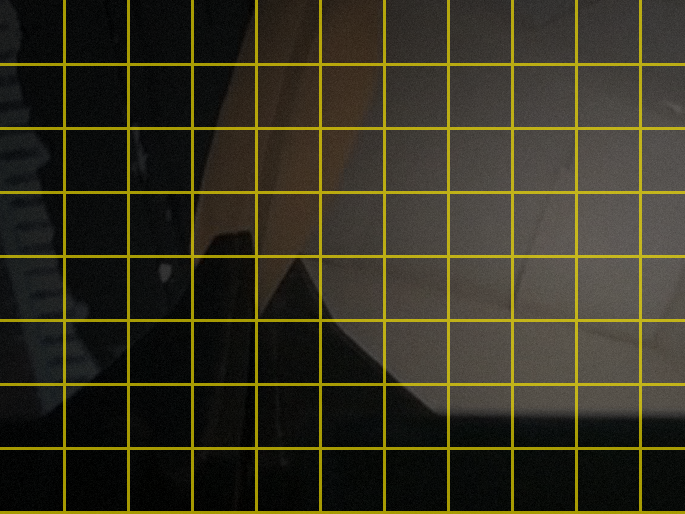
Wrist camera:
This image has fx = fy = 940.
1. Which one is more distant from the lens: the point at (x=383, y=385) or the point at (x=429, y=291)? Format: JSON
{"result": "point at (x=429, y=291)"}
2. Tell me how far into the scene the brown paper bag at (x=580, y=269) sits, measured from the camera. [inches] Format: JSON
{"result_in": 16}
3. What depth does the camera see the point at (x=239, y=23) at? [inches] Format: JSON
{"result_in": 15}
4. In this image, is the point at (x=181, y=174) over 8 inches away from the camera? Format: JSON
{"result": true}
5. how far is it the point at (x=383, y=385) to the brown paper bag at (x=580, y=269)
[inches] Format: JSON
{"result_in": 13}
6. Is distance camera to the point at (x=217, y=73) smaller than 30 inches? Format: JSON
{"result": true}
